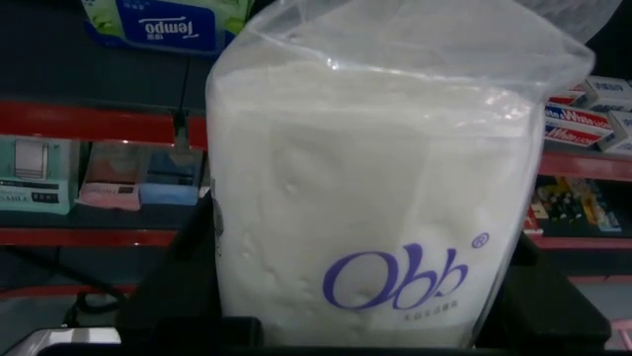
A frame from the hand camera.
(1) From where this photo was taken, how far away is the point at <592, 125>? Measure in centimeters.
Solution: Roughly 46.8 centimeters.
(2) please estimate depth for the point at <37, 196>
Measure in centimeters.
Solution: Roughly 63.2 centimeters.
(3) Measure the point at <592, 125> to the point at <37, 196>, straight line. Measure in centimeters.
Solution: Roughly 97.5 centimeters.
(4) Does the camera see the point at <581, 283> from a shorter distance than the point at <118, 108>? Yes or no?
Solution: No.
